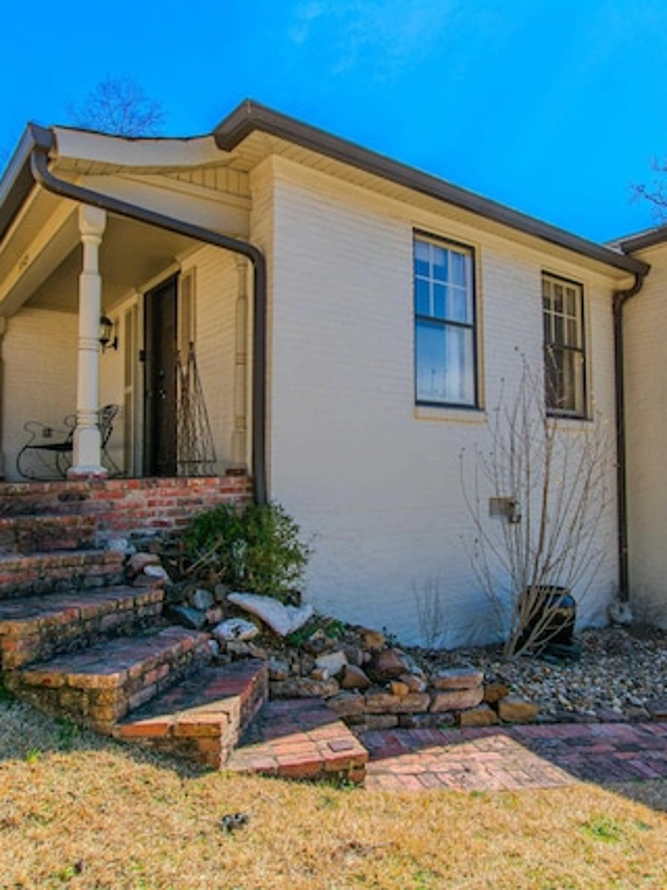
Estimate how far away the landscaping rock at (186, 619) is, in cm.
410.2
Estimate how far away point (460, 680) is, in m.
4.324
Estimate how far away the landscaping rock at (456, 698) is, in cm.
427.0
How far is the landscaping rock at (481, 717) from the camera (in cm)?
425.0
